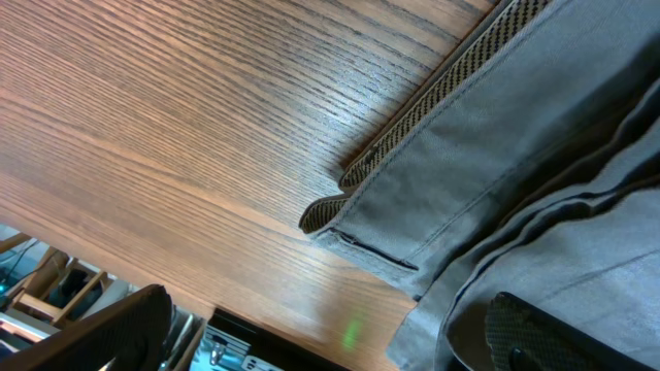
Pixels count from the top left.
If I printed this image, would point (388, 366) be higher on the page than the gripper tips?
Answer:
no
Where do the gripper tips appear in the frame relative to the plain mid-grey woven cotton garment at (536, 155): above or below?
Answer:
below
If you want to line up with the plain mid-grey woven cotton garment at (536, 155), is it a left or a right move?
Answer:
right
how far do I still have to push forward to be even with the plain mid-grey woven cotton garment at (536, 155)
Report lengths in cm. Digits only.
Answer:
4.7
